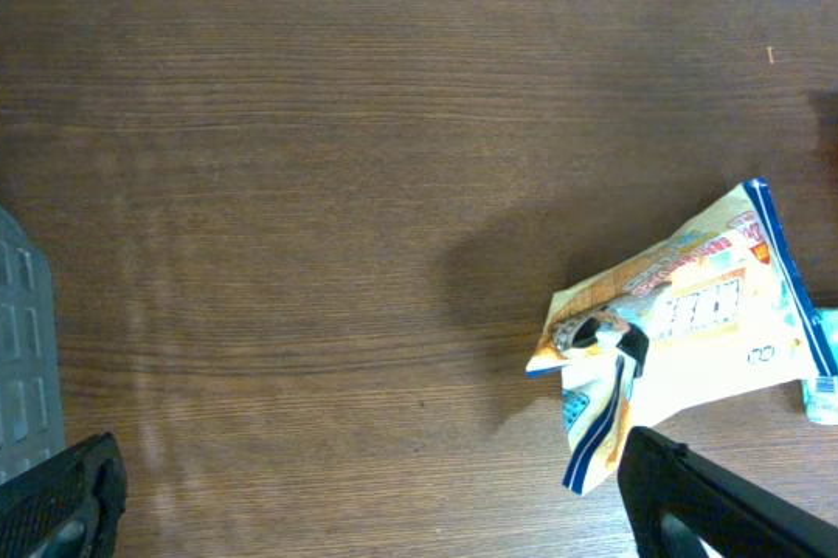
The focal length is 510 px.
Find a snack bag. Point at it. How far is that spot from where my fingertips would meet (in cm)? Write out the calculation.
Where the fingertips would meet: at (370, 458), depth ≈ 9.5 cm
Snack bag: at (686, 330), depth ≈ 29.9 cm
Forward = object depth - fingertip depth = 29.9 - 9.5 = 20.4 cm
Right of the fingertips ≈ 18.7 cm
Down from the fingertips ≈ -0.3 cm
Total distance = sqrt(forward^2 + right^2 + down^2) = sqrt(20.4^2 + 18.7^2 + (-0.3)^2) = 27.7 cm
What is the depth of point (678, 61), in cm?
36.7
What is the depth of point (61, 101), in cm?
32.5
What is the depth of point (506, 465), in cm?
32.3
